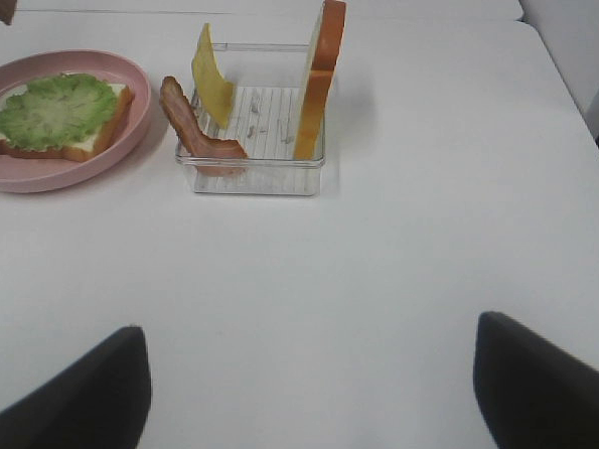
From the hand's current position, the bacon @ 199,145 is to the left.
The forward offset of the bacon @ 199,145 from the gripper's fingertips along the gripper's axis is 354mm.
